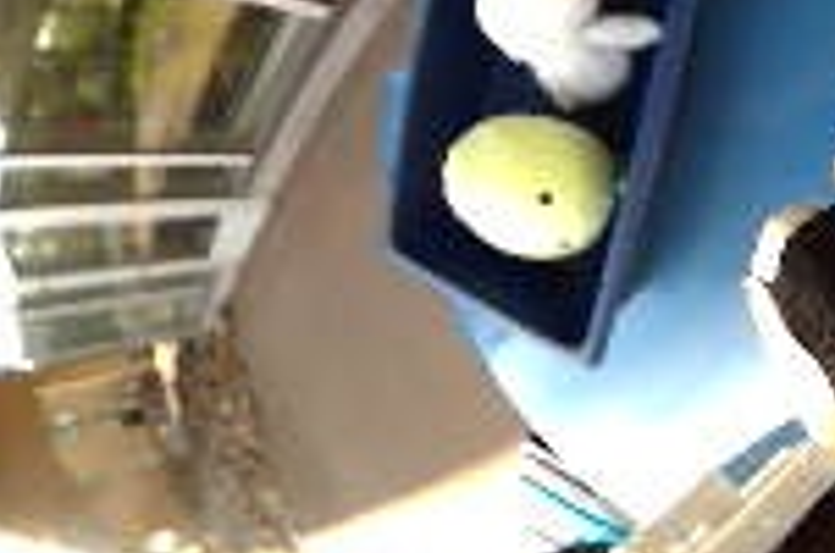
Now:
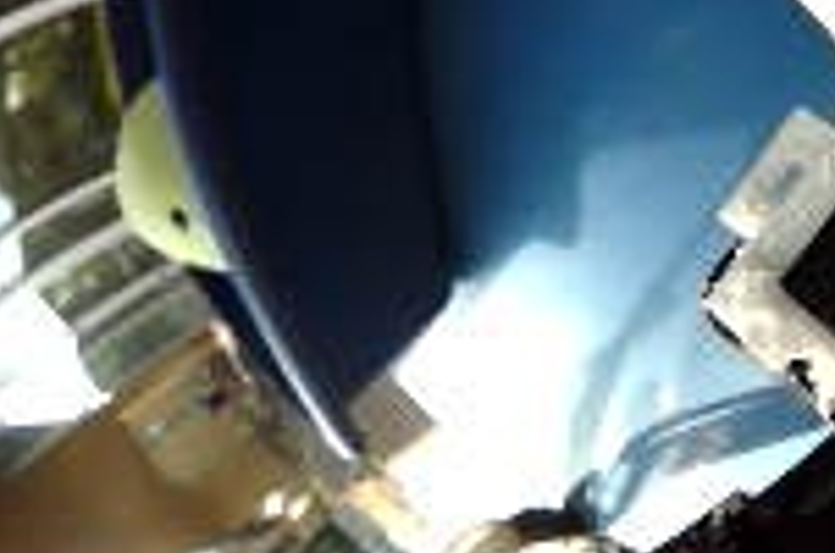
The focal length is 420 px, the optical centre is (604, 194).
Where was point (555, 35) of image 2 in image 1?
[748, 170]
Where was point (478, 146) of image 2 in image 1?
[686, 213]
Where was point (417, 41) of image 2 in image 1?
[670, 155]
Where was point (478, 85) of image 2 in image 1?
[698, 184]
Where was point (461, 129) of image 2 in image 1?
[679, 203]
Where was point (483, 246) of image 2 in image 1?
[666, 270]
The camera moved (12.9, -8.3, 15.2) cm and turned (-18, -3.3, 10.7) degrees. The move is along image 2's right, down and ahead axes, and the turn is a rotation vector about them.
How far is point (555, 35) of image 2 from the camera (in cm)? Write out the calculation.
Same point in image 1: (748, 170)
Lens distortion: small
Corrected for the turn = (748, 170) rotated by (18, 3.3, -10.7) degrees = (768, -4)
Shift in x = 768 - 555 = 213 px
Pixels from centre = 768 - 604 = 164 px
Depth = (focal length · move right - pixels from centre · move ahead) / shift = (420 · 12.9 - 164 · 15.2) / 213 = (5418 - 2492.8) / 213 = 2925.2 / 213 = 13.7 cm
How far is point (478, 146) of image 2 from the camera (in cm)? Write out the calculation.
Same point in image 1: (686, 213)
Lens distortion: small
Corrected for the turn = (686, 213) rotated by (18, 3.3, -10.7) degrees = (705, 59)
Shift in x = 705 - 478 = 227 px
Pixels from centre = 705 - 604 = 101 px
Depth = (focal length · move right - pixels from centre · move ahead) / shift = (420 · 12.9 - 101 · 15.2) / 227 = (5418 - 1535.2) / 227 = 3882.8 / 227 = 17.1 cm
